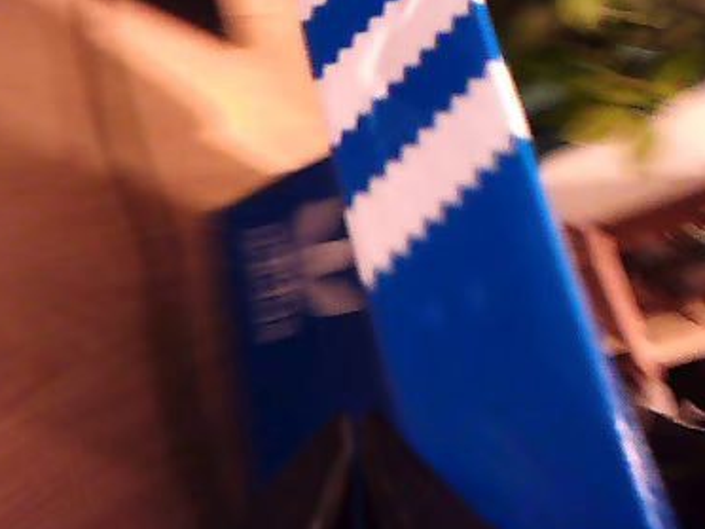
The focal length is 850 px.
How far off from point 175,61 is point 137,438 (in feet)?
0.656

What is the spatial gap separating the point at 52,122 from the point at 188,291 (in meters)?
0.088

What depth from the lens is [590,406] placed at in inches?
4.39

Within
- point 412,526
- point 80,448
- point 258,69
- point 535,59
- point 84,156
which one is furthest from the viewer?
point 535,59

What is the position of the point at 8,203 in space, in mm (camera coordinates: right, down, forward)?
(-118, -21, 291)

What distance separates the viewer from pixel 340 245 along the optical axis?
34.4cm

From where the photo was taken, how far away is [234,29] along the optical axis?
0.492m

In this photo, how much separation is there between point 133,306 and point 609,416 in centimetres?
24.7

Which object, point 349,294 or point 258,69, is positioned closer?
point 349,294

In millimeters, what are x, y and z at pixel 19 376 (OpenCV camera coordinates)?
(-105, 35, 270)

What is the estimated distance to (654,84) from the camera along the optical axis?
2.617ft

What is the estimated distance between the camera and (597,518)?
10.8 centimetres

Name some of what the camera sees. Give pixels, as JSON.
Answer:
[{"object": "lid", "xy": [465, 220]}]

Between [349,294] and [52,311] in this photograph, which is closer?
[52,311]

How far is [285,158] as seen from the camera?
48.7cm

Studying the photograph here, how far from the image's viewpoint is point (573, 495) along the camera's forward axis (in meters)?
0.110

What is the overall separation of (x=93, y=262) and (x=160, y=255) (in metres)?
0.039

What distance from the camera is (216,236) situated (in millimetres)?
391
